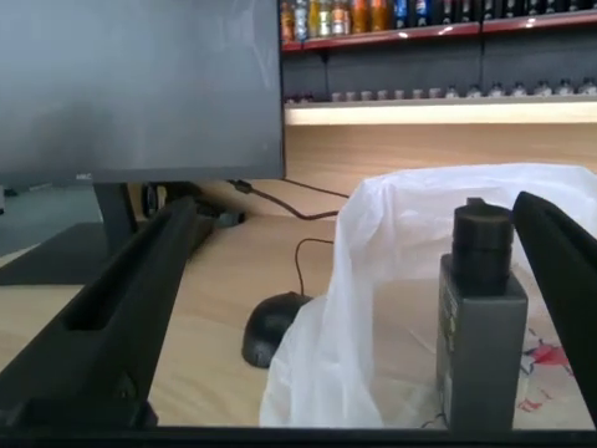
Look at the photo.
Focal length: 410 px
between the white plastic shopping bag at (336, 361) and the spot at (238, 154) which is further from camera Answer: the spot at (238, 154)
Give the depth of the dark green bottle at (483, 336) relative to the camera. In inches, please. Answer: 8.2 inches
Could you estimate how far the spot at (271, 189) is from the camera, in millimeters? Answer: 626 millimeters
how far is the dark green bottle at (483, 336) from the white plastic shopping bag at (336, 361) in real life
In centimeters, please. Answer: 7.9 centimeters
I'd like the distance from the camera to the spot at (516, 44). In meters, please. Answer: 1.500 meters
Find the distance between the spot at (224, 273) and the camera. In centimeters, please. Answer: 49.3 centimeters
